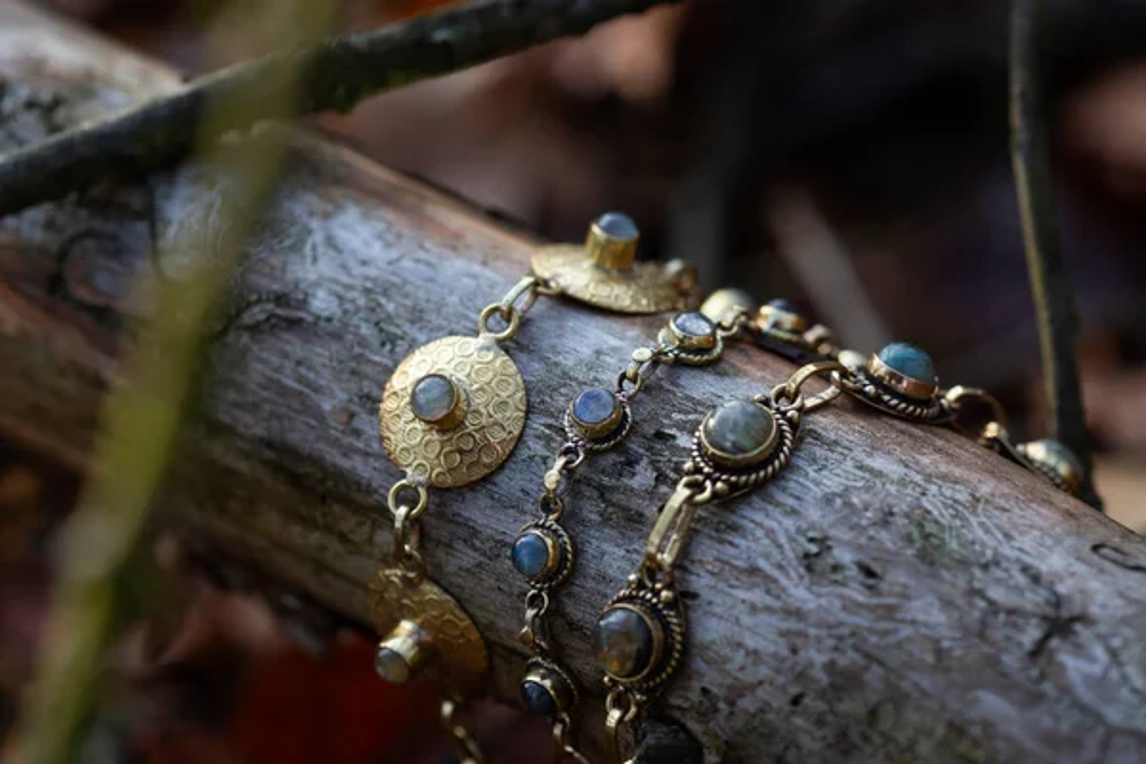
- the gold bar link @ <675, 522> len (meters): 0.014
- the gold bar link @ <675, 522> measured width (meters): 0.004
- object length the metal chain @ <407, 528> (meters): 0.015
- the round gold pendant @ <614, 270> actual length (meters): 0.024
